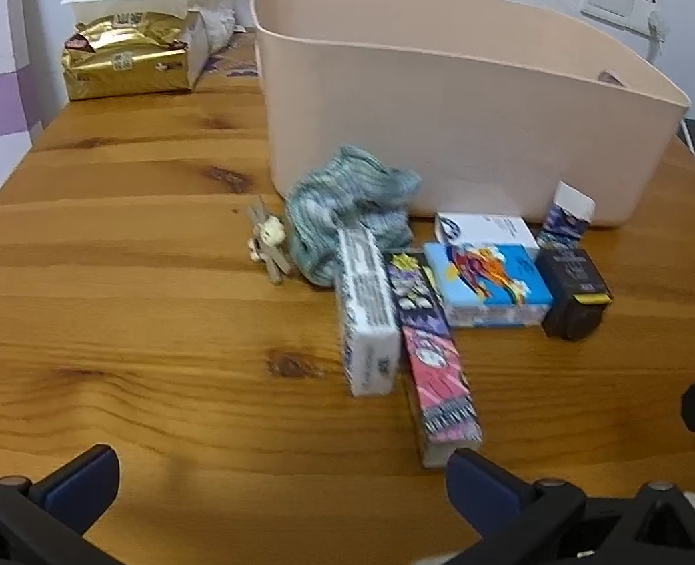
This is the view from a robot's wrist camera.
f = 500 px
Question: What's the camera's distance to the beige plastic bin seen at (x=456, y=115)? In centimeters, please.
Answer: 25.5 cm

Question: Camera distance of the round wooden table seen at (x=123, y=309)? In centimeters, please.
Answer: 24.7 cm

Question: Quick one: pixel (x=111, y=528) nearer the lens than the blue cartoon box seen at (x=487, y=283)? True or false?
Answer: true

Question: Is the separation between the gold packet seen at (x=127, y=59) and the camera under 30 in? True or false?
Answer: true

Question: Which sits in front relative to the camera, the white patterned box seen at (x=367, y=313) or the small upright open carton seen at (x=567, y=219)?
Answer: the white patterned box

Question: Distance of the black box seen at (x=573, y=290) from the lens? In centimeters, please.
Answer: 24.5 cm

